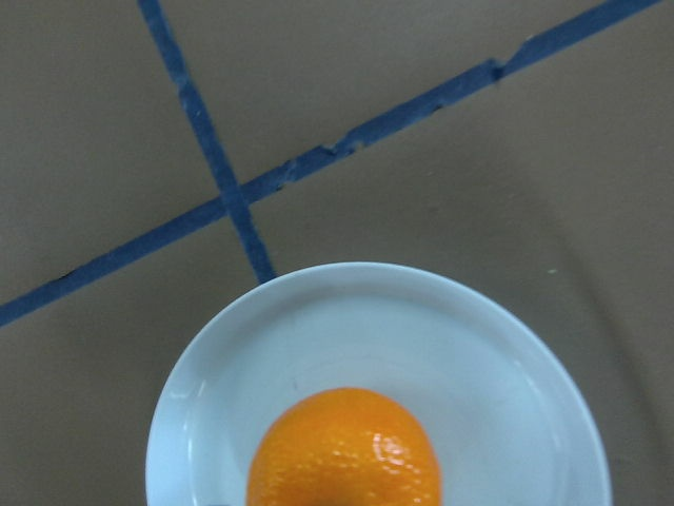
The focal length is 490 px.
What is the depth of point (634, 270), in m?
0.19
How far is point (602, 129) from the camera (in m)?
0.20
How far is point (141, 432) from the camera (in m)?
0.23
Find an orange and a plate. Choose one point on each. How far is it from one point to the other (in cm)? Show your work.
Orange: pixel (348, 447), depth ≈ 17.3 cm
Plate: pixel (403, 332), depth ≈ 20.8 cm
Difference in the image plane ≈ 4.3 cm
Depth difference = 20.8 - 17.3 = 3.5 cm
Straight-line distance = √(difference in the image plane² + depth difference²) = √(4.3² + 3.5²) = 5.5 cm
